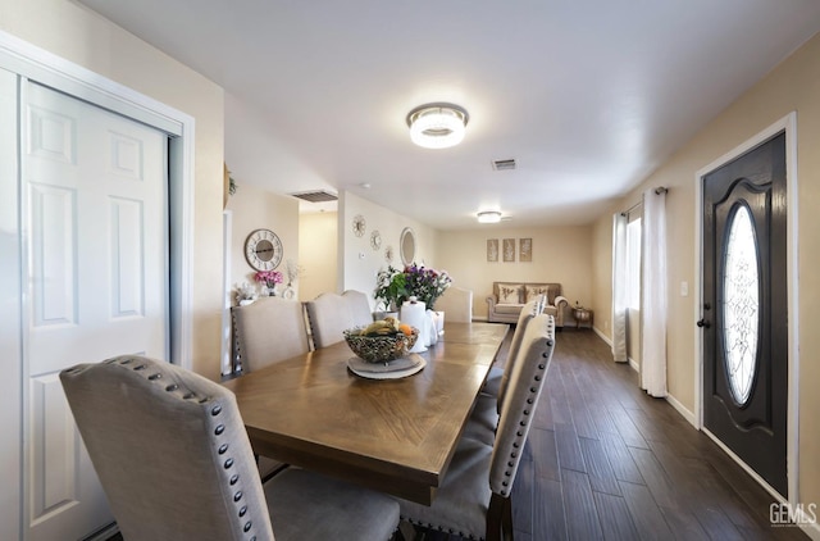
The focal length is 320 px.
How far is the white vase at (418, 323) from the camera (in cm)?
184.6
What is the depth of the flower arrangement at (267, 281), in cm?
414.1
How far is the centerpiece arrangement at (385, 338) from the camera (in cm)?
141.9
